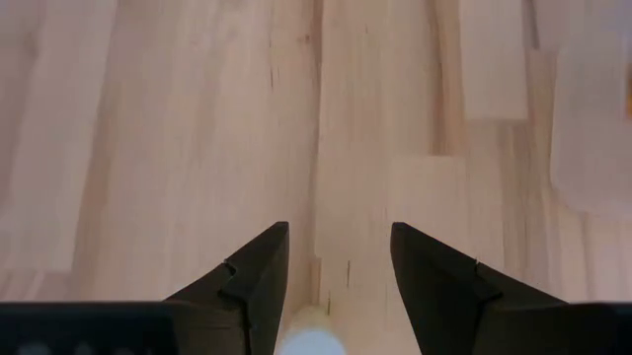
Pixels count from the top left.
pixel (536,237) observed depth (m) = 0.185
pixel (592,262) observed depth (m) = 0.181
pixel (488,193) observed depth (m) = 0.191
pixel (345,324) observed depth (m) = 0.176
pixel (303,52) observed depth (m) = 0.211
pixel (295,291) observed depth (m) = 0.178
